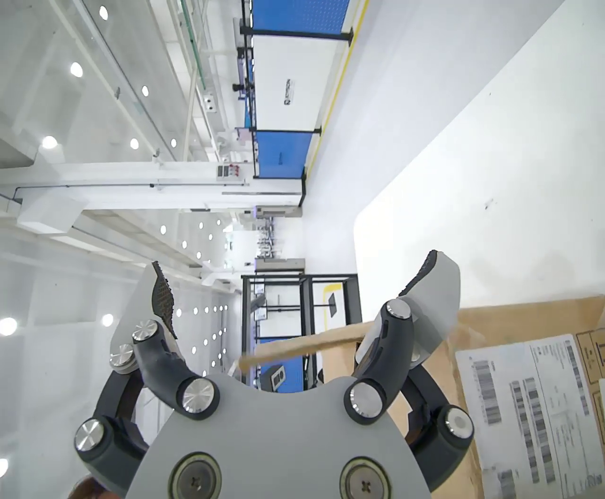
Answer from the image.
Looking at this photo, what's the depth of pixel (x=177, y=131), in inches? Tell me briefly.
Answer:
The camera sees pixel (x=177, y=131) at a depth of 187.5 in.
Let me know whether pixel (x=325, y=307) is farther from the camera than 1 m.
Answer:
Yep
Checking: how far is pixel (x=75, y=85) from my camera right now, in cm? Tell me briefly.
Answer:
The camera is separated from pixel (x=75, y=85) by 289.9 cm.
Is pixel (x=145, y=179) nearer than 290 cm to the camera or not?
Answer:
Nope
